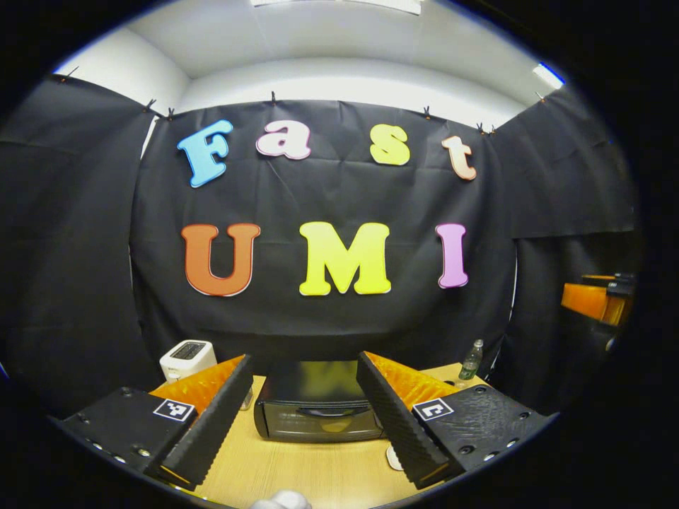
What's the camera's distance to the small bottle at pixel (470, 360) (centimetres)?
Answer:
49.9 centimetres.
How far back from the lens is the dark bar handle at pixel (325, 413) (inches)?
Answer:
11.9 inches.
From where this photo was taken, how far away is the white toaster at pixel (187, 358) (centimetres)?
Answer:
43.2 centimetres.
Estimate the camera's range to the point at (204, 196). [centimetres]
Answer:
68.5 centimetres.
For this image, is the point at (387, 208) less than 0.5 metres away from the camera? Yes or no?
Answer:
No.
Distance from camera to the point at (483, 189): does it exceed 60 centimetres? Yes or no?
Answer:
Yes.
